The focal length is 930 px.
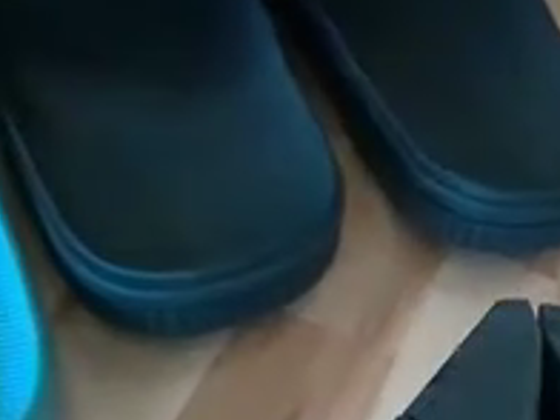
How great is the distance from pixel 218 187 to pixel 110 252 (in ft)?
0.10

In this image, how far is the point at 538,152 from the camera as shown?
26.2cm

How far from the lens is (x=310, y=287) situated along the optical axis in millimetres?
246

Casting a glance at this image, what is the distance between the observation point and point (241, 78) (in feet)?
0.88

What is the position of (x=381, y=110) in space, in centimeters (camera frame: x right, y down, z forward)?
(3.0, -2.9, 26.9)

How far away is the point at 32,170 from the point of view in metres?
0.24

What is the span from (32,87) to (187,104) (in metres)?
0.04

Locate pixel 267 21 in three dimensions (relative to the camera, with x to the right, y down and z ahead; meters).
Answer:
(-0.003, -0.057, 0.284)

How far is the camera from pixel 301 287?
0.798 ft

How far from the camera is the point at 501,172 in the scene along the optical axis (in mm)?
256

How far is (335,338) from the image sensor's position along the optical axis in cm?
25.3

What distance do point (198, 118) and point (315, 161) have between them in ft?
0.11

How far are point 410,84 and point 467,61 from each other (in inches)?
0.91

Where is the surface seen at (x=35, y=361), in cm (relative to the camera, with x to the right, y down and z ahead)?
(-5.1, 3.3, 21.7)

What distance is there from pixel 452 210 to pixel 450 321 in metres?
0.03

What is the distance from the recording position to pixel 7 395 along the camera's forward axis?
0.21 metres

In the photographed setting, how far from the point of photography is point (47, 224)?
9.38 inches
